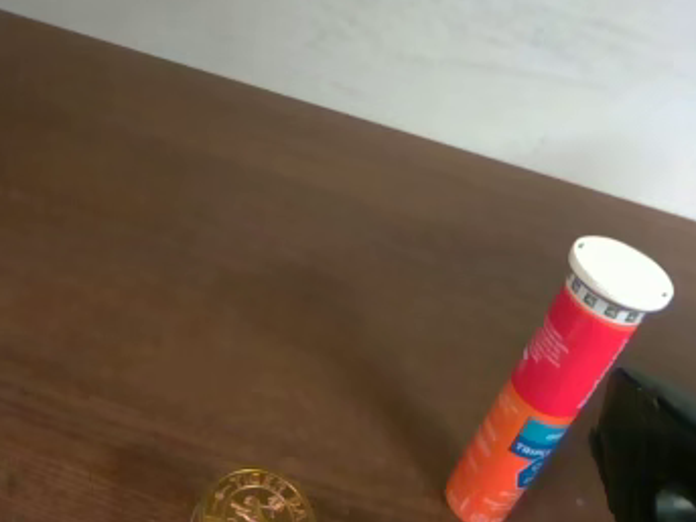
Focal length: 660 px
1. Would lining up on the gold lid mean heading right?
no
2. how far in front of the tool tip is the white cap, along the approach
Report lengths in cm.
10.7 cm
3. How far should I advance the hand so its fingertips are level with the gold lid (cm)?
10.5 cm
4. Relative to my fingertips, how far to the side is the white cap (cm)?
10.9 cm right
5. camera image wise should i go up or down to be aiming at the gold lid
down
